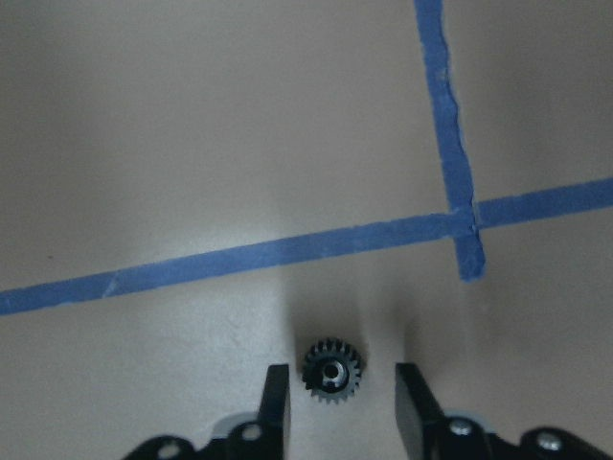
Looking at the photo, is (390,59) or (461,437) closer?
(461,437)

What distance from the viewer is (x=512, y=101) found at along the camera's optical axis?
160 mm

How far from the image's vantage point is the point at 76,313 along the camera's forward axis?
0.183 metres

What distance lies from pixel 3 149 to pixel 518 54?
20.6 centimetres

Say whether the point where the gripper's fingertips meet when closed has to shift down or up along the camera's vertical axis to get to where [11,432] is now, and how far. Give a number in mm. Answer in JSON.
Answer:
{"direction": "down", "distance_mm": 29}

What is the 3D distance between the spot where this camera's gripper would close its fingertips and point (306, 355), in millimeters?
19

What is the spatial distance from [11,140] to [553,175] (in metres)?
0.213

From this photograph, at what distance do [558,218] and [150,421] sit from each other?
175 mm

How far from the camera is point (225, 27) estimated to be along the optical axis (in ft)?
0.563

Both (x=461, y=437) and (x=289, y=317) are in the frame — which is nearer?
(x=461, y=437)

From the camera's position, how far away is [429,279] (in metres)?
0.166

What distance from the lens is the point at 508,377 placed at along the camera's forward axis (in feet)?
0.537

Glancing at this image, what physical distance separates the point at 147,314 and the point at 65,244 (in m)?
0.045

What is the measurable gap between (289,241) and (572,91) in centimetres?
11.5

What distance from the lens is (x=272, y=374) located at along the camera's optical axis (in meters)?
0.150

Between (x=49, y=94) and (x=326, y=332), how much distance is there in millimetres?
147

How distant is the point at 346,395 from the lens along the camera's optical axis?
0.545ft

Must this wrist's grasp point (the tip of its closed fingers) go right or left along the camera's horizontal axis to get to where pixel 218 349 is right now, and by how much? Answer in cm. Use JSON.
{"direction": "left", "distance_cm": 4.7}

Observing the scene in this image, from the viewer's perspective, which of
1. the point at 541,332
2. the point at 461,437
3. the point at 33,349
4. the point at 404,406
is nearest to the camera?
the point at 461,437

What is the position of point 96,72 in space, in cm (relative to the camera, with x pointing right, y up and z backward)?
(-8.5, 6.3, -17.9)

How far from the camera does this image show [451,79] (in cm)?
16.3

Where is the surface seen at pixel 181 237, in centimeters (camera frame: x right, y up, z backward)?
(-5.0, -0.3, -17.7)

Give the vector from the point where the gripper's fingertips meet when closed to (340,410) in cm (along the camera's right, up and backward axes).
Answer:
(0.1, -1.2, -1.1)

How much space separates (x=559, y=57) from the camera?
15.8 centimetres

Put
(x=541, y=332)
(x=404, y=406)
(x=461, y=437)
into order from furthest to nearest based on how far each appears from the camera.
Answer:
(x=541, y=332) > (x=404, y=406) > (x=461, y=437)

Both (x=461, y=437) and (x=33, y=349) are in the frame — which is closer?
(x=461, y=437)

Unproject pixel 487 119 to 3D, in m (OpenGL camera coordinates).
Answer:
(0.065, 0.040, -0.162)
